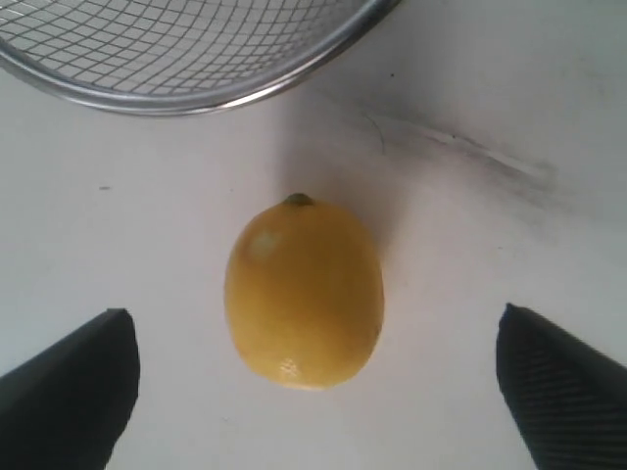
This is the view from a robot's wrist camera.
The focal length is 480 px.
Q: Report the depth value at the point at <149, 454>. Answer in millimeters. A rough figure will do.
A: approximately 253 mm
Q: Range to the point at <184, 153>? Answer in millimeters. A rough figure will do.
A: approximately 212 mm
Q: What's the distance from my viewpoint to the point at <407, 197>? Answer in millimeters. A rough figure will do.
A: approximately 186 mm
